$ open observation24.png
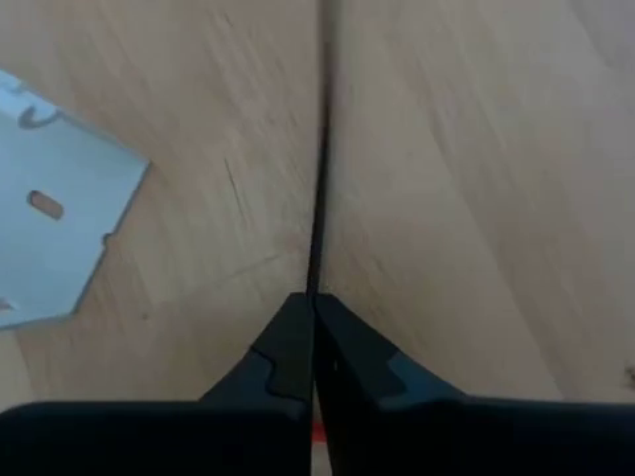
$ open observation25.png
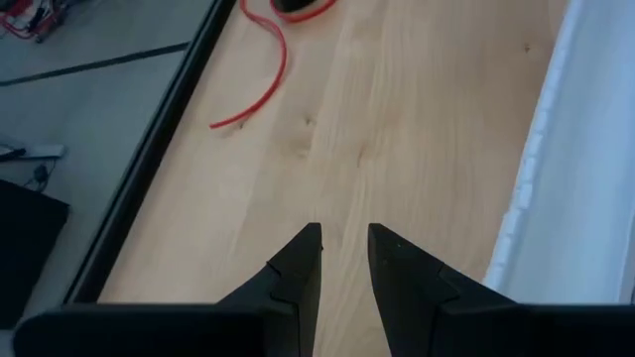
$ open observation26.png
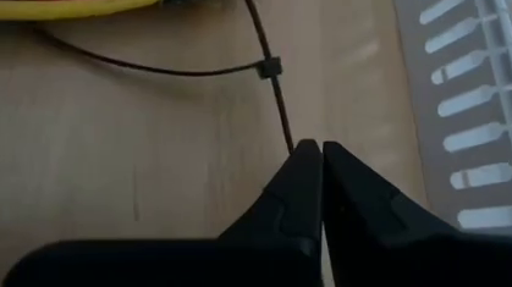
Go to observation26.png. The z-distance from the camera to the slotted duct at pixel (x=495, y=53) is 15.7 centimeters.
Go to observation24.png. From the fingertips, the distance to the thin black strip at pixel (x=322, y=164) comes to 3.7 centimeters.
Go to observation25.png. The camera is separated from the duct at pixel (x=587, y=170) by 17.0 centimeters.
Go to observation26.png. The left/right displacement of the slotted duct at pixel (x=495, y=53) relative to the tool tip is 7.7 centimeters to the right.
